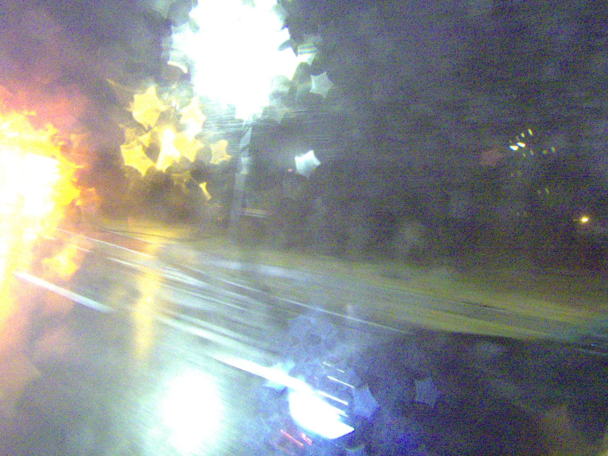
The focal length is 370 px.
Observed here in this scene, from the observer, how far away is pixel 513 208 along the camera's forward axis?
16.9 m

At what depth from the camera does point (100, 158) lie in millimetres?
50106

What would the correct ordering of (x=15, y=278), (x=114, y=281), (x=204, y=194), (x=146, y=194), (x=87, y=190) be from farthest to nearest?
(x=204, y=194) > (x=146, y=194) > (x=87, y=190) > (x=15, y=278) > (x=114, y=281)

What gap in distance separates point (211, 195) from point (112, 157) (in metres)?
13.8

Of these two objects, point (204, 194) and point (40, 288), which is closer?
point (40, 288)

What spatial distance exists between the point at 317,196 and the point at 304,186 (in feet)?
7.19

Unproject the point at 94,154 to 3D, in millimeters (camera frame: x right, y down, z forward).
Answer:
(-27418, -9239, 49656)

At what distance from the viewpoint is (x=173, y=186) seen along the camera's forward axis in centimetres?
4948

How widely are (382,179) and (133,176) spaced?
123 ft

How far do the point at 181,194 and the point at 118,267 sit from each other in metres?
40.9

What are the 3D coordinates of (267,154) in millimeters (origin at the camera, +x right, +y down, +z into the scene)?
(-1017, -1977, 10534)

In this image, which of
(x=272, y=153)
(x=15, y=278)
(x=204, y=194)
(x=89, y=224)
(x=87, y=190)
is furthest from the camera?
(x=204, y=194)

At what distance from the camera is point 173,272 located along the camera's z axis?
1050cm

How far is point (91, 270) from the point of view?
28.4ft

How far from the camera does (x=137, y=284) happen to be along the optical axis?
7.97 meters

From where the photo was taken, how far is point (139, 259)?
40.5 feet

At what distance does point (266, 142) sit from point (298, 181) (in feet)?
40.1

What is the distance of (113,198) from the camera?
139 ft

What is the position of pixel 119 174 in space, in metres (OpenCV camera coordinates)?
(-22.85, -6.41, 46.96)

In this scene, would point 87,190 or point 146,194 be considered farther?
point 146,194

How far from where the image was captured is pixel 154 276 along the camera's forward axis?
30.6 ft

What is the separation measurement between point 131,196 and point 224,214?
35.8 ft
